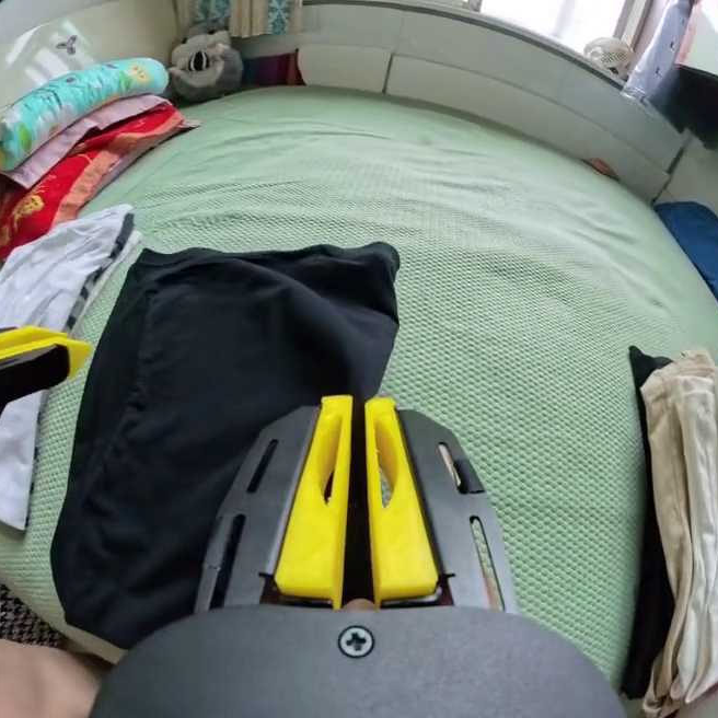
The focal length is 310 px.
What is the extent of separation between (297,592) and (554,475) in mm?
263

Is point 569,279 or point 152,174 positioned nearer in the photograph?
point 569,279

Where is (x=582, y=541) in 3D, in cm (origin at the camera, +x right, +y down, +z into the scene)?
(20.0, 15.3, 19.4)

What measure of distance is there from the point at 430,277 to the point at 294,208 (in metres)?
0.215

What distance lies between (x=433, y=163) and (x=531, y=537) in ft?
2.266

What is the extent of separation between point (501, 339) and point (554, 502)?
171 millimetres

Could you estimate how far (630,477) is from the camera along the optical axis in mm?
226

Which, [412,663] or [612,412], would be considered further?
[612,412]

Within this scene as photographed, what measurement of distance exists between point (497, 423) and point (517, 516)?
84mm

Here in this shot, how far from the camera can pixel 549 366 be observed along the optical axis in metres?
0.293

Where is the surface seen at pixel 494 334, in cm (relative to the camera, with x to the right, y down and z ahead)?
(14.3, -3.0, 30.9)

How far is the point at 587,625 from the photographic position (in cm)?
14.9

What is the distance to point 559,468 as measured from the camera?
23.1 centimetres

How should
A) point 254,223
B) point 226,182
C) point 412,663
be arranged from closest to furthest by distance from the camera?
point 412,663 < point 254,223 < point 226,182

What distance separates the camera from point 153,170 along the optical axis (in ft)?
1.738

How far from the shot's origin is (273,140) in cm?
59.9

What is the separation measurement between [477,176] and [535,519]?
66.1cm

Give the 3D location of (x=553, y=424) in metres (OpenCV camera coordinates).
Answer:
(0.188, 0.057, 0.256)

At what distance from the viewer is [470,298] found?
33.8 centimetres

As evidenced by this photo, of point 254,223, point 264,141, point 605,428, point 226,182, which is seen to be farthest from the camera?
point 264,141

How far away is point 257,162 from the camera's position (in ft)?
1.688

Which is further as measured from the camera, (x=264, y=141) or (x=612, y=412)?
(x=264, y=141)

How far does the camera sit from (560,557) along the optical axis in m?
0.188
